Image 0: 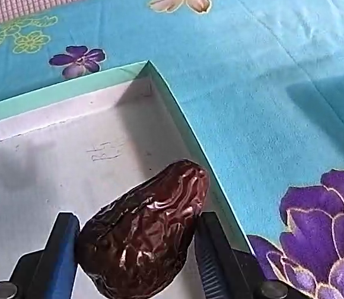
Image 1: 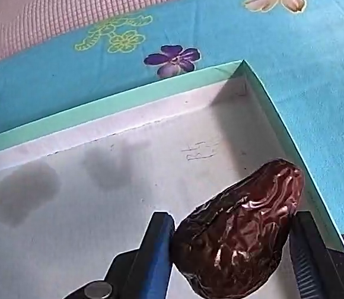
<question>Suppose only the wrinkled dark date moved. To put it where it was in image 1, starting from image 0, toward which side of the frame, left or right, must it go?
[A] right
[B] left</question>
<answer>A</answer>
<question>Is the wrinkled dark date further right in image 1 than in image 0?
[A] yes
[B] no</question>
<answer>A</answer>
